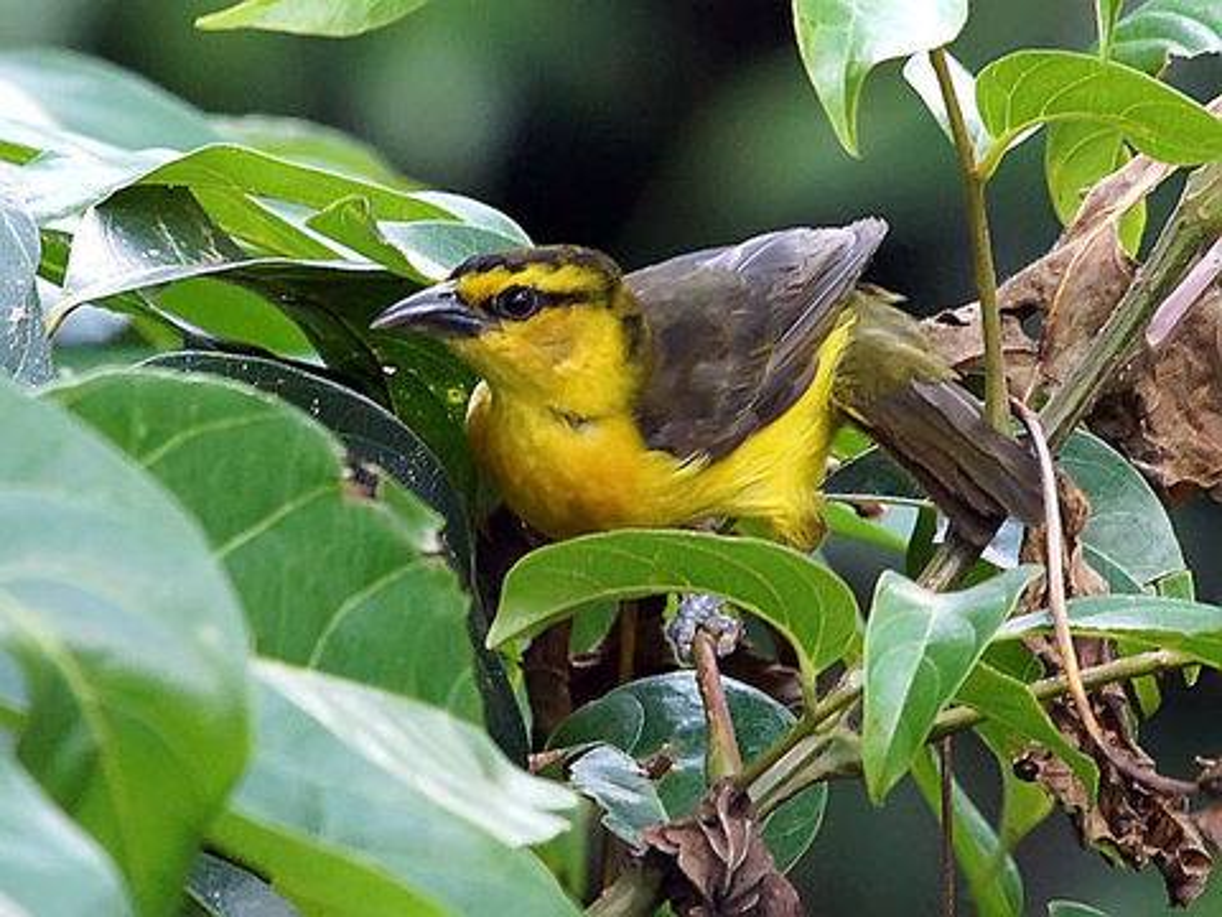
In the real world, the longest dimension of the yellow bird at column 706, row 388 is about 13.0 cm.
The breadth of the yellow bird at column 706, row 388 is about 5.4 cm.
